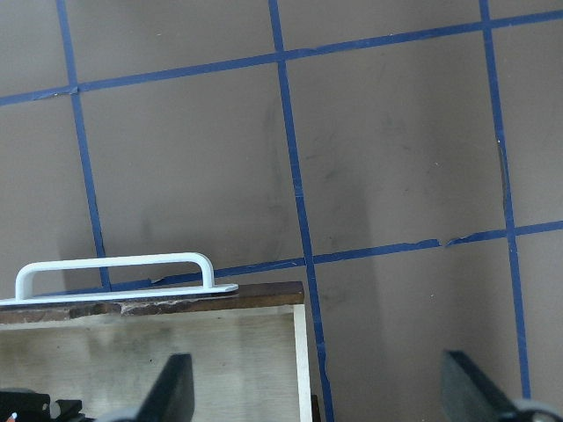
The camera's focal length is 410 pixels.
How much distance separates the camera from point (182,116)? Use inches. I'd say 18.8 in.
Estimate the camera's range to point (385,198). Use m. Estimated at 0.482 m.
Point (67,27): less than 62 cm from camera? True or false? true
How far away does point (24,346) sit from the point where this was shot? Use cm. The camera is 38.0 cm from point (24,346).
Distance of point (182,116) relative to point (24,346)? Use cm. I get 28.6 cm.
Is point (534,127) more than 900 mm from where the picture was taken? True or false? false
